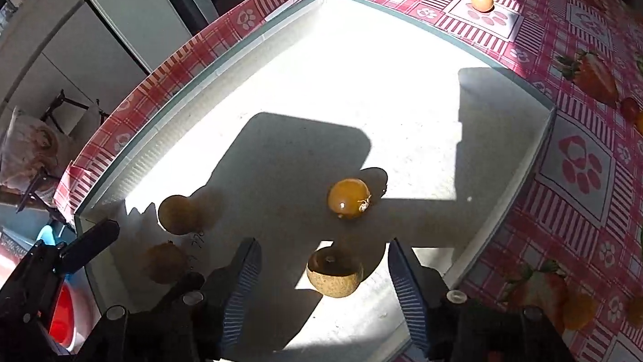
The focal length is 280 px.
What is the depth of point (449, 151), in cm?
15.5
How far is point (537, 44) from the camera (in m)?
0.18
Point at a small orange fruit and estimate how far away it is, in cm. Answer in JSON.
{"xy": [349, 198], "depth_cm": 13.5}
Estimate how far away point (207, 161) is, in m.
0.18
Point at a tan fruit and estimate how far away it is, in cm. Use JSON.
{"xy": [178, 214], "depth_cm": 14.8}
